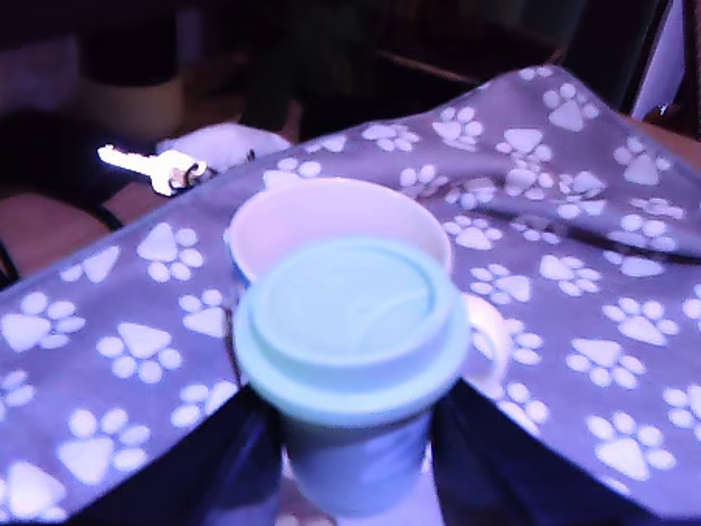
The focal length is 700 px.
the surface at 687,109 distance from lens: 1181 mm
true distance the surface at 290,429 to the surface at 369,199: 186 mm
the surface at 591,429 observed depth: 304 mm
